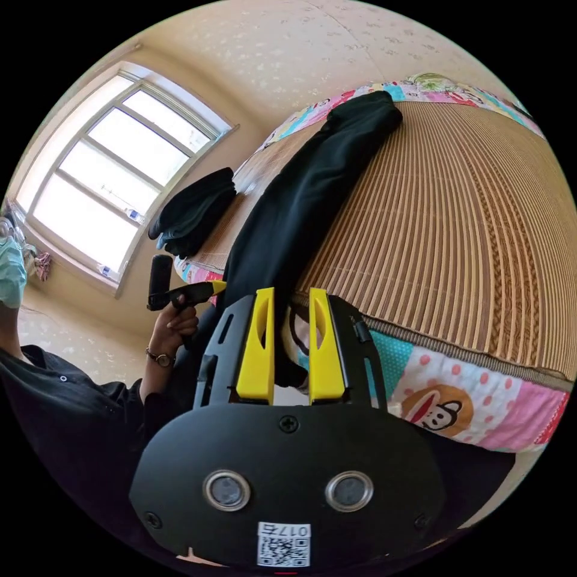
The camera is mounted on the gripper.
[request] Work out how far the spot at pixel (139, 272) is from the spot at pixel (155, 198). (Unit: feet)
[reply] 2.6 ft
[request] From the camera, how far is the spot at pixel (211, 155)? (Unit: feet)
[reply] 4.2 ft
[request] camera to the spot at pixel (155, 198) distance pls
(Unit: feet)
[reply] 4.1 ft
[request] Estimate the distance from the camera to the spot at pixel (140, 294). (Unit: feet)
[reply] 4.0 ft
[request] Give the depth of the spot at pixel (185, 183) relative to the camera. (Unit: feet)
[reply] 4.1 ft
